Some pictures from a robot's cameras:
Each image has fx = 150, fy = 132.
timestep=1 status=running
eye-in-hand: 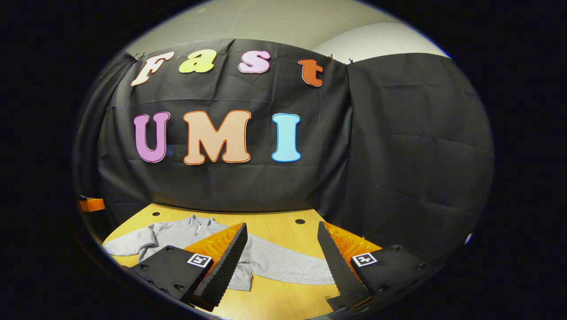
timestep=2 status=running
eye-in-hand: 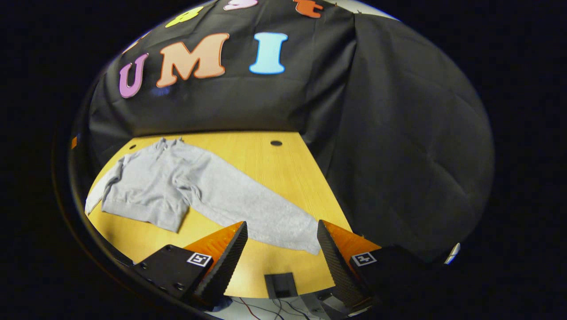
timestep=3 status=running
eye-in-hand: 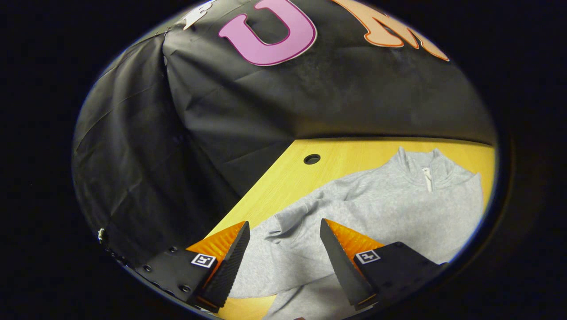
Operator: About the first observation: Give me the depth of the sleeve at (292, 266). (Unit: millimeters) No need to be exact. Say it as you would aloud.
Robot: Three hundred seventy-one millimetres.
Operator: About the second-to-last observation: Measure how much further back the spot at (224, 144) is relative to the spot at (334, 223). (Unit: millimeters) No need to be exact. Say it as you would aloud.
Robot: Two hundred sixty-four millimetres.
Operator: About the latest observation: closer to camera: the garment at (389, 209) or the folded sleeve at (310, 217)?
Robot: The garment.
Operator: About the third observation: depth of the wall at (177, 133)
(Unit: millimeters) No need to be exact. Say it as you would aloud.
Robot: Five hundred four millimetres.
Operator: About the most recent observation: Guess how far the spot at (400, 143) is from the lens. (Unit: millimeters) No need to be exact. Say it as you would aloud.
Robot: Two hundred ninety-nine millimetres.
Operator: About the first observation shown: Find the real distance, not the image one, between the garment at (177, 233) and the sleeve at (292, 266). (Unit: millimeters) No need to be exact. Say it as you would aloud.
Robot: Four hundred eighty-eight millimetres.
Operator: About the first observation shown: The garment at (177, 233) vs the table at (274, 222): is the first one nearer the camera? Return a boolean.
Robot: True
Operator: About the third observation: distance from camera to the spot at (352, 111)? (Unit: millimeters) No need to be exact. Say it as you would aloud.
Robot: Three hundred forty-three millimetres.
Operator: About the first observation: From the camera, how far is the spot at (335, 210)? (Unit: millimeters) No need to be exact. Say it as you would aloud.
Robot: Nine hundred nineteen millimetres.
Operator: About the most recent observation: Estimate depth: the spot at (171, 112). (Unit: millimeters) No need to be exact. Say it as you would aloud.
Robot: Four hundred sixty-six millimetres.
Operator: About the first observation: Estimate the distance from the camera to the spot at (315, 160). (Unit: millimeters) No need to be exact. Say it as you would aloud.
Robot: Eight hundred fifty-three millimetres.
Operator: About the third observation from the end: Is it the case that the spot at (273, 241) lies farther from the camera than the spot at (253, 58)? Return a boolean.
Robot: False
